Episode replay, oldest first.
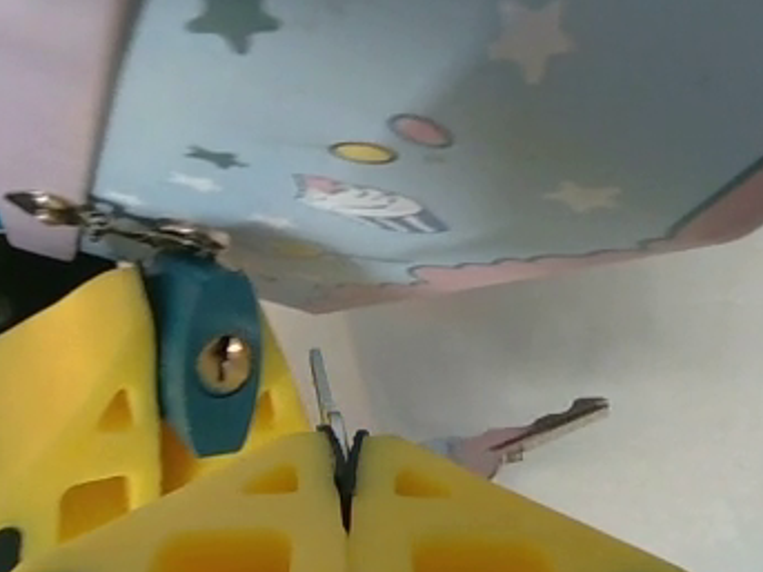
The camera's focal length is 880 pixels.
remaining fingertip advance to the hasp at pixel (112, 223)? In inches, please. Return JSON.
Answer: {"estimate_in": 1.7}
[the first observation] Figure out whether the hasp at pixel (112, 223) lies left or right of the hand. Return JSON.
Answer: {"estimate": "left"}
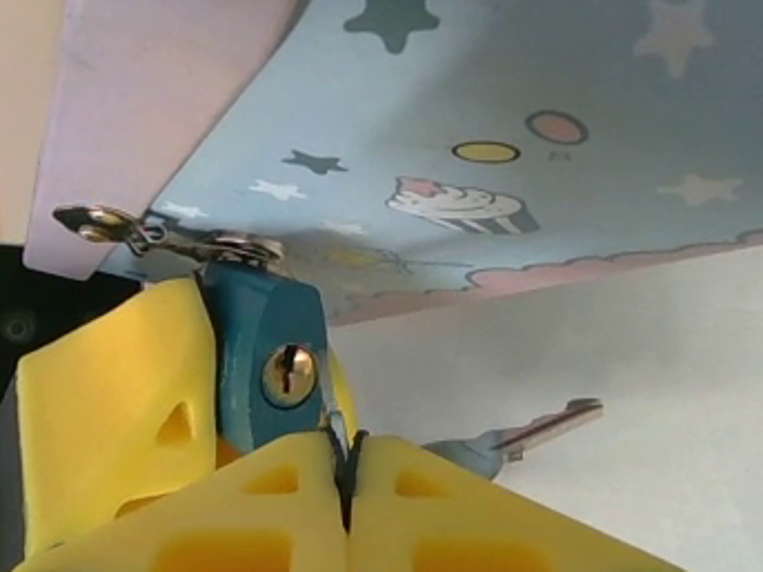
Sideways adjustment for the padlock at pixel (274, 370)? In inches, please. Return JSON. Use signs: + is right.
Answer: {"right_in": -0.4}
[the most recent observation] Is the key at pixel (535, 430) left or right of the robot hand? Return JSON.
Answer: {"estimate": "right"}
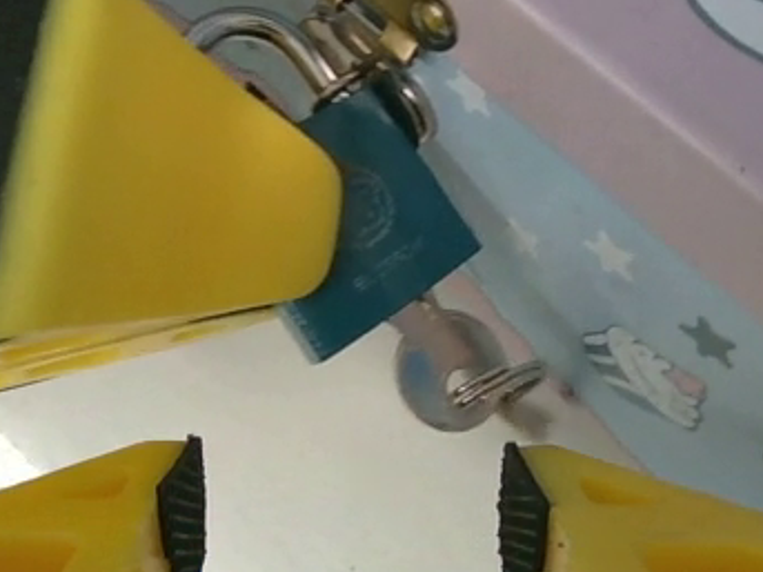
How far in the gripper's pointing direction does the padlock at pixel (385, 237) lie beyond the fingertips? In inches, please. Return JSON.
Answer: {"estimate_in": 0.7}
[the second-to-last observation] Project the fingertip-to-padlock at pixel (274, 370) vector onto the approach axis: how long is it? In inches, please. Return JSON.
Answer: {"estimate_in": 0.9}
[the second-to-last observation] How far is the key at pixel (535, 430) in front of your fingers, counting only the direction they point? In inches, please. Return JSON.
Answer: {"estimate_in": 4.8}
